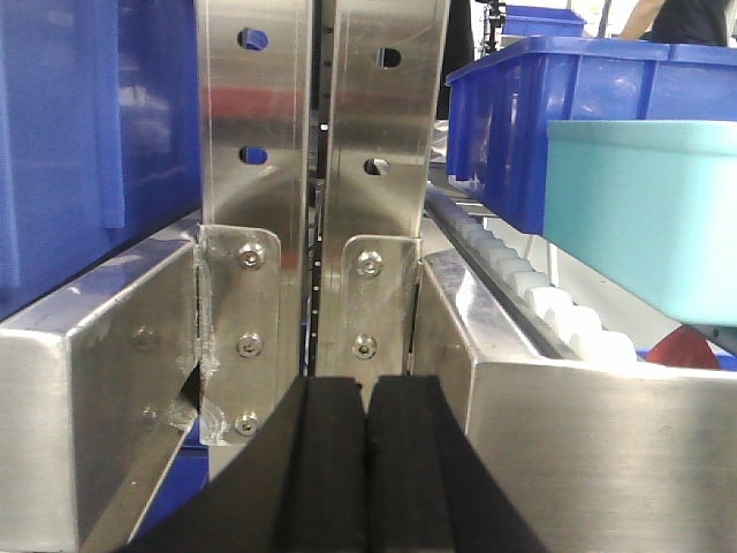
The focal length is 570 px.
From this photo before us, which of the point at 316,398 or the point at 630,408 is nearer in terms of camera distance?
the point at 316,398

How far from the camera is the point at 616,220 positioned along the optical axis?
0.366 m

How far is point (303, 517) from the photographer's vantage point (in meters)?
0.073

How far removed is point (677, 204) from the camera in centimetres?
30.0

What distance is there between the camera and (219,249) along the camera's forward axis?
0.285 meters

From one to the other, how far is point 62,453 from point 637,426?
0.547ft

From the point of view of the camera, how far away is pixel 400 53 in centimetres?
25.6

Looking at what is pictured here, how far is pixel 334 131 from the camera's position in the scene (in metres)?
0.257

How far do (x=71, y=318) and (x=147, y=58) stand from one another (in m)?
0.219

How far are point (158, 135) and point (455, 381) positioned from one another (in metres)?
0.270

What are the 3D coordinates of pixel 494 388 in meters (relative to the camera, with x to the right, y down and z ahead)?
(0.041, 0.040, 0.166)

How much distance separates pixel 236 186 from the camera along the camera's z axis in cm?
26.6

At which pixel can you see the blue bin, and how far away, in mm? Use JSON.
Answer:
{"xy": [651, 212], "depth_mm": 324}

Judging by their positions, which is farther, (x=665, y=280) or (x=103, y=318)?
(x=665, y=280)

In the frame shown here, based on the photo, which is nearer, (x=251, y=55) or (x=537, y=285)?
(x=251, y=55)

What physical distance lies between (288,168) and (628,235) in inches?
8.72

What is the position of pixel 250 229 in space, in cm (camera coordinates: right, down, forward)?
(-5.0, -1.0, 27.5)

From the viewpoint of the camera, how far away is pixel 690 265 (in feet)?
0.964
